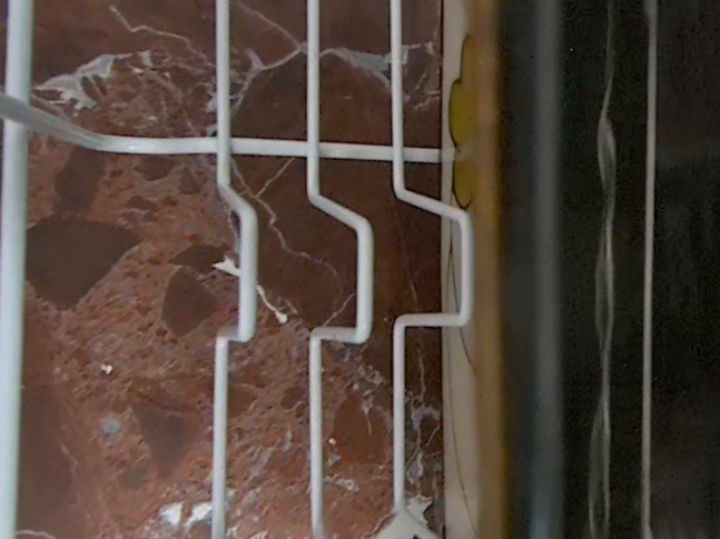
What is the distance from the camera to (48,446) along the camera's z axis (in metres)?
0.24

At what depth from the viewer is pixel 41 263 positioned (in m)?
0.24

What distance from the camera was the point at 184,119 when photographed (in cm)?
25.1

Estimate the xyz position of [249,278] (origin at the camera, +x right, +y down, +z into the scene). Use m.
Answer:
(-0.030, 0.001, 0.255)

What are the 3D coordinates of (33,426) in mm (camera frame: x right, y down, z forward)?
(-81, 37, 244)

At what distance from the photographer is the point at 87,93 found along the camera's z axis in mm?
244

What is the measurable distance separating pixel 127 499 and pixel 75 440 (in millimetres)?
21

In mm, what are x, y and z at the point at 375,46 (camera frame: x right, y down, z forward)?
(7, -73, 265)

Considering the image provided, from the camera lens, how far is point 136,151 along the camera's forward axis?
9.72 inches

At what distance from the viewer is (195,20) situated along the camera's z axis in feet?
0.82

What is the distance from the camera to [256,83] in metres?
0.26

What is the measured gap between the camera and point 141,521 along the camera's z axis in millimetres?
251

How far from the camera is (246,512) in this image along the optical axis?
25.9 cm
